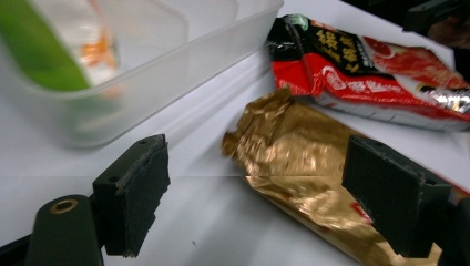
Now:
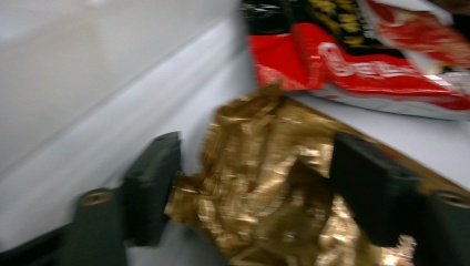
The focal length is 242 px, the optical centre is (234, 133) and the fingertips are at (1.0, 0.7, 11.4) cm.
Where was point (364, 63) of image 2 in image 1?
[358, 82]
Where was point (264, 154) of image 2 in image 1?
[277, 130]
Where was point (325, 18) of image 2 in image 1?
[330, 51]
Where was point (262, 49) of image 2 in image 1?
[280, 69]
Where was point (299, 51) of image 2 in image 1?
[306, 71]
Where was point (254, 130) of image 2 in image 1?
[272, 117]
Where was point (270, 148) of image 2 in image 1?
[281, 127]
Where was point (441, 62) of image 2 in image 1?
[424, 83]
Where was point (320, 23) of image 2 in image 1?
[325, 54]
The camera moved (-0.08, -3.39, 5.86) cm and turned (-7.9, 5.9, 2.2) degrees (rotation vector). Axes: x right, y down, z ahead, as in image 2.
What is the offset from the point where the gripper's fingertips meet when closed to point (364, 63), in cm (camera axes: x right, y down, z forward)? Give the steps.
In image 1: (358, 82)
Lens distortion: small
Without the rotation = (358, 82) rotated by (7.9, -5.9, -2.2) degrees = (330, 45)
Shift in x = 330 − 364 = -34 px
Pixels from centre = 330 − 234 = 96 px
Depth = (focal length × move right − pixels from centre × move ahead) ÷ shift = (242 × (-0.08) − 96 × 5.86) ÷ (-34) = (-19.36 − 562.56) ÷ (-34) = -581.92 ÷ (-34) = 17.1 cm
Right of the camera = (x − centre x) × depth ÷ focal length = (364 − 234) × 17.1 ÷ 242 = 9.2 cm
Down from the camera = (y − centre y) × depth ÷ focal length = (63 − 133) × 17.1 ÷ 242 = -4.9 cm
From the fingertips = (right, down, depth) − fingertips = (9.2, -4.9, 17.1) − (1.0, 0.7, 11.4) = (8.2, -5.6, 5.7) cm
Between the fingers? no
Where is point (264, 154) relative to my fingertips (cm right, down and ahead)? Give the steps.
In image 1: (277, 130)
Lens distortion: small
Without the rotation = (277, 130) rotated by (7.9, -5.9, -2.2) degrees = (251, 95)
Shift in y = 95 − 154 = -59 px
Pixels from centre = 95 − 133 = -38 px
Depth = (focal length × move down − pixels from centre × move ahead) ÷ shift = (242 × (-3.39) − (-38) × 5.86) ÷ (-59) = (-820.38 − (-222.68)) ÷ (-59) = -597.7 ÷ (-59) = 10.1 cm
Right of the camera = (x − centre x) × depth ÷ focal length = (264 − 234) × 10.1 ÷ 242 = 1.3 cm
Down from the camera = (y − centre y) × depth ÷ focal length = (154 − 133) × 10.1 ÷ 242 = 0.9 cm
From the fingertips = (right, down, depth) − fingertips = (1.3, 0.9, 10.1) − (1.0, 0.7, 11.4) = (0.3, 0.2, -1.3) cm
Between the fingers? yes
